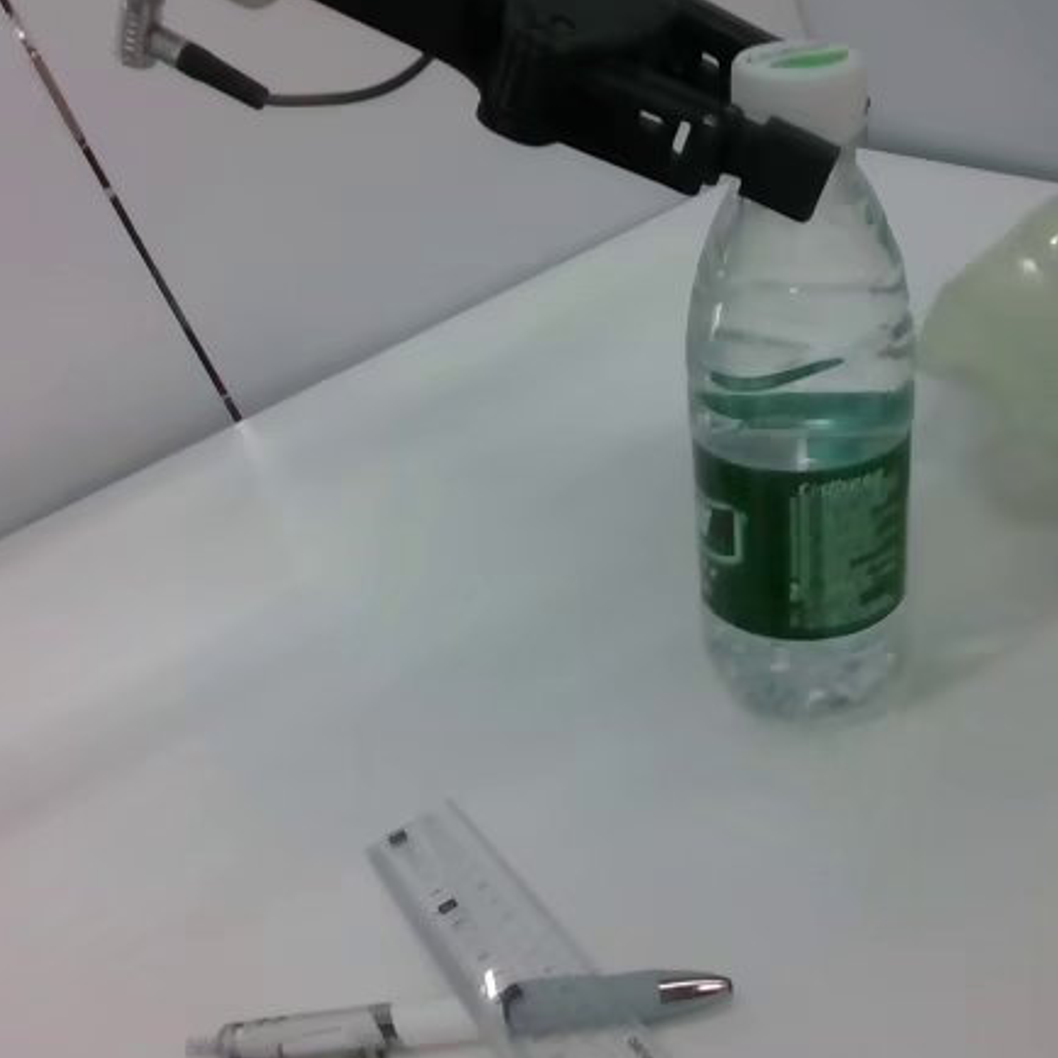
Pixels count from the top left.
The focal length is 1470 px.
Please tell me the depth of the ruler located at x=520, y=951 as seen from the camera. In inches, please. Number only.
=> 15.1
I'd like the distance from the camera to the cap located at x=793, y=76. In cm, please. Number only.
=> 33.6
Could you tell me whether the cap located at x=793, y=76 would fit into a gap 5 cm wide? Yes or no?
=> Yes
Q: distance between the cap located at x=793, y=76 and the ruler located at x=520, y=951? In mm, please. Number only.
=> 227
